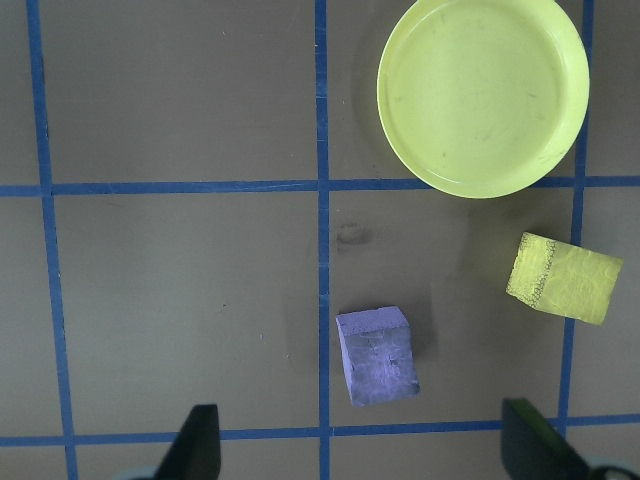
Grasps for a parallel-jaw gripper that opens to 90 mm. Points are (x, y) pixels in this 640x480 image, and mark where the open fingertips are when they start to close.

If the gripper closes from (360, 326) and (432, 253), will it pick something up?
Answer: No

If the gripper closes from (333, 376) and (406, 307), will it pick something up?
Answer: Yes

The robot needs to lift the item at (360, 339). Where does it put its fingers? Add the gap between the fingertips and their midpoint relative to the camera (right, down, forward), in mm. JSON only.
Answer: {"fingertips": [[333, 359], [417, 344]], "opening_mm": 75, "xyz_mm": [46, 99, 408]}

